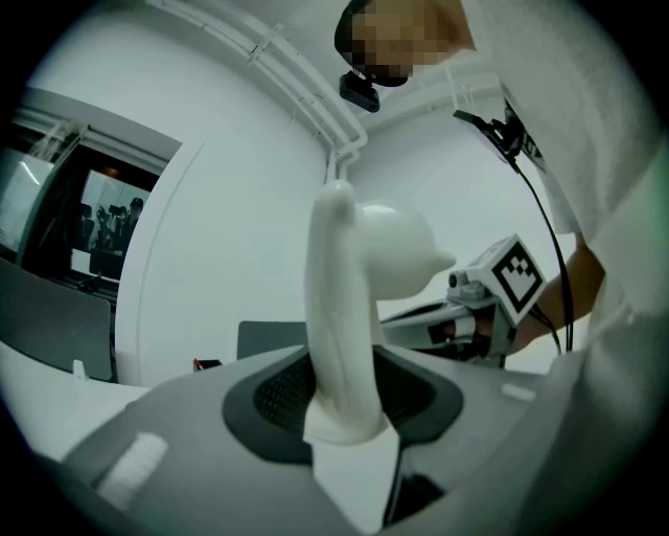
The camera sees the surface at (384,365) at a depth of 0.087 meters.
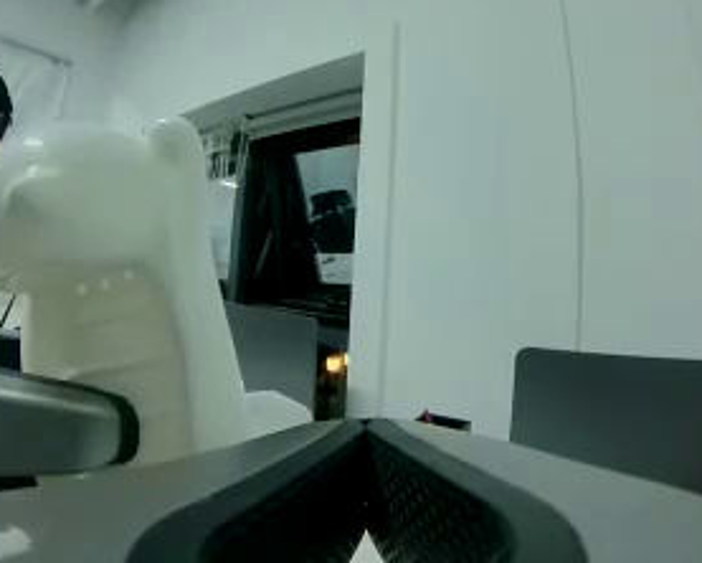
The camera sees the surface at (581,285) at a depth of 0.739 meters.
